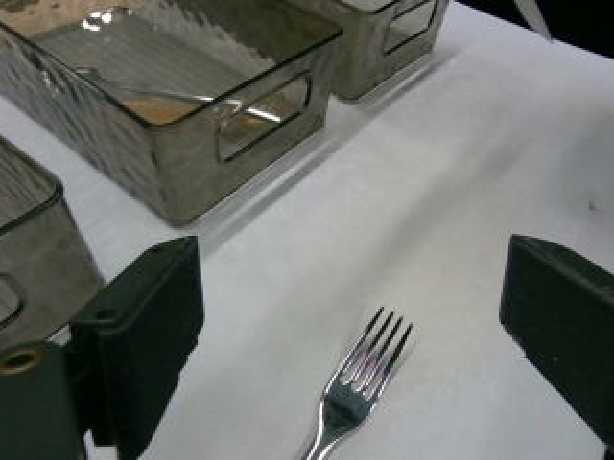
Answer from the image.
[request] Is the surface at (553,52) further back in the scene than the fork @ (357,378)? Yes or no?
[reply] yes
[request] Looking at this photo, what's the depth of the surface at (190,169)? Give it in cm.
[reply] approximately 22.5 centimeters
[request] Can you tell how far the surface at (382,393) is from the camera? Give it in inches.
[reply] approximately 7.9 inches
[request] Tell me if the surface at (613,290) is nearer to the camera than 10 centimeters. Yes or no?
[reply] yes
